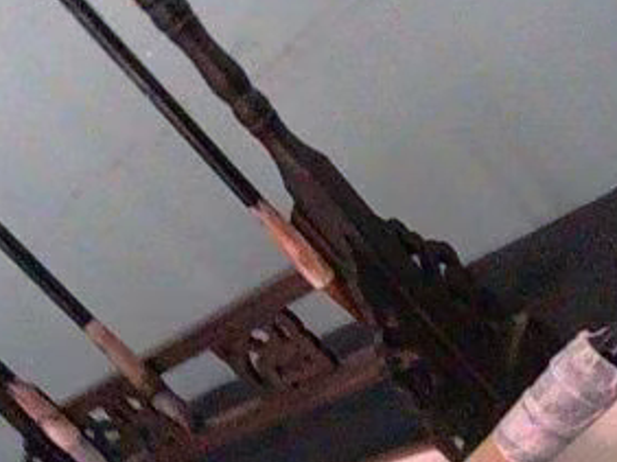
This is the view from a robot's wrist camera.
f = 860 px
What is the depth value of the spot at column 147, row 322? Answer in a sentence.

The camera is 66.3 centimetres from the spot at column 147, row 322.

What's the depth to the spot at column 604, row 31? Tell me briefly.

Looks like 40.5 centimetres.

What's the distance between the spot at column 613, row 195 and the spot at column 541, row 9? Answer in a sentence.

That's roughly 10.1 centimetres.

